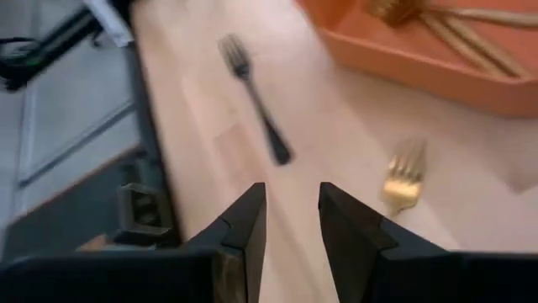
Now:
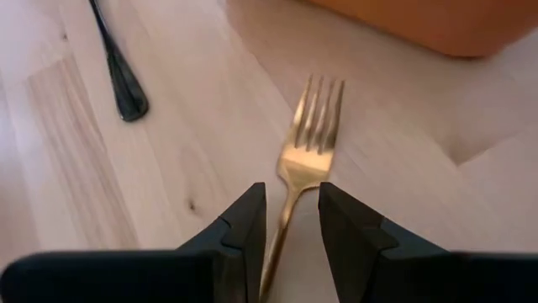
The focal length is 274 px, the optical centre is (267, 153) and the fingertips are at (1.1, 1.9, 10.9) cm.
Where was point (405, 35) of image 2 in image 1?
[470, 104]
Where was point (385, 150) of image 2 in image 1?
[459, 183]
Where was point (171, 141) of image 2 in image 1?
[310, 178]
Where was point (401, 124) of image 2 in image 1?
[471, 165]
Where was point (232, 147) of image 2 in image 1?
[349, 181]
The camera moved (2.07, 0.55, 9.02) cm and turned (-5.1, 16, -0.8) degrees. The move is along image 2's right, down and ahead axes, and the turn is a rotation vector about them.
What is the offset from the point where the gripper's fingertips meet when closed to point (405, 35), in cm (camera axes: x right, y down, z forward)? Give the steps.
Match in image 1: (470, 104)
Lens distortion: small
Corrected for the turn = (470, 104) rotated by (5.1, -16, 0.8) degrees = (373, 89)
Disparity in y = 89 - 35 = 54 px
Pixels from centre = 89 - 153 = -64 px
Depth = (focal length * move down - pixels from centre * move ahead) / disparity = (274 * 0.55 - (-64) * 9.02) / 54 = (150.7 - (-577.28)) / 54 = 727.98 / 54 = 13.5 cm
Right of the camera = (x - centre x) * depth / focal length = (405 - 267) * 13.5 / 274 = 6.8 cm
Down from the camera = (y - centre y) * depth / focal length = (35 - 153) * 13.5 / 274 = -5.8 cm
Offset = (right, down, depth) - fingertips = (6.8, -5.8, 13.5) - (1.1, 1.9, 10.9) = (5.7, -7.7, 2.6) cm
Would the fingertips close on that exact spot? no
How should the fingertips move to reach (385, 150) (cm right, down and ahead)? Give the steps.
Match in image 1: (459, 183)
Lens distortion: small
Corrected for the turn = (459, 183) rotated by (5.1, -16, 0.8) degrees = (361, 158)
Disparity in x = 361 - 385 = -24 px
Pixels from centre = 361 - 267 = 94 px
Depth = (focal length * move right - pixels from centre * move ahead) / disparity = (274 * 2.07 - 94 * 9.02) / (-24) = (567.18 - 847.88) / (-24) = -280.7 / (-24) = 11.7 cm
Right of the camera = (x - centre x) * depth / focal length = (385 - 267) * 11.7 / 274 = 5.0 cm
Down from the camera = (y - centre y) * depth / focal length = (150 - 153) * 11.7 / 274 = -0.1 cm
Offset = (right, down, depth) - fingertips = (5.0, -0.1, 11.7) - (1.1, 1.9, 10.9) = (3.9, -2.0, 0.8) cm
Would the fingertips close on that exact spot? maybe
